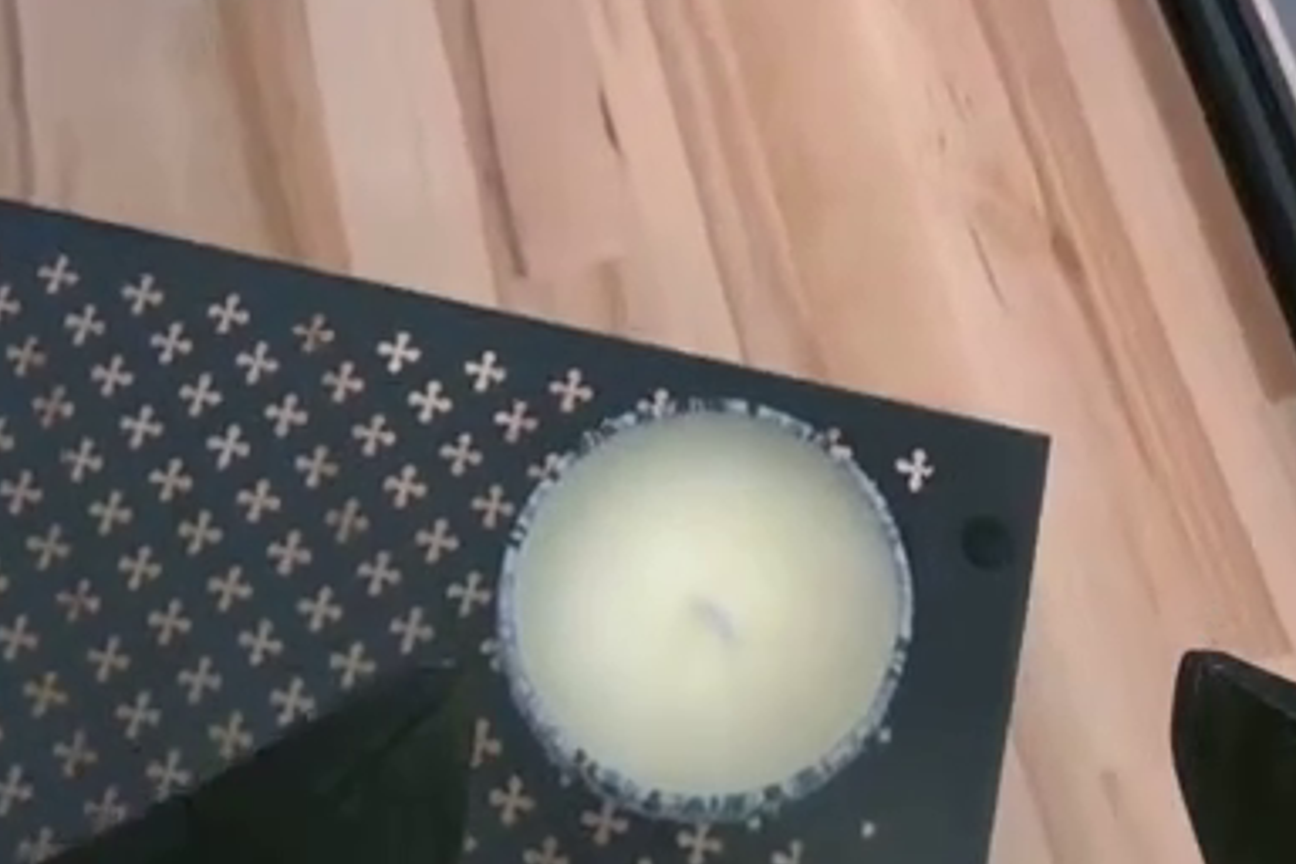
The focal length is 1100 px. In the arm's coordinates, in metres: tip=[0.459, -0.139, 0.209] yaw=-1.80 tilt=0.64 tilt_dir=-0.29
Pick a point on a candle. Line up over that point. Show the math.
Candle: pixel (707, 585)
Spot straight below the gripper: (789, 737)
Gap right in the picture ≈ -0.012 m
Gap up in the picture ≈ 0.022 m
Picture right, in the arm's axes = (cos(yaw), sin(yaw)) = (cos(-1.80), sin(-1.80)) = (-0.227, -0.974)
Picture up, in the arm's axes = (-sin(yaw), cos(yaw)) = (0.974, -0.227)
Move = gap right × picture right + gap up × picture up = -0.012 × (-0.227, -0.974) + 0.022 × (0.974, -0.227) = (0.024, 0.007) m
New position = tip + move = (0.459, -0.139) + (0.024, 0.007) = (0.483, -0.132) m
Length of the move = √(0.024² + 0.007²) = 0.025 m
Lined up before the move (within 0.02 m)? 0.025 ≥ 0.02, so no
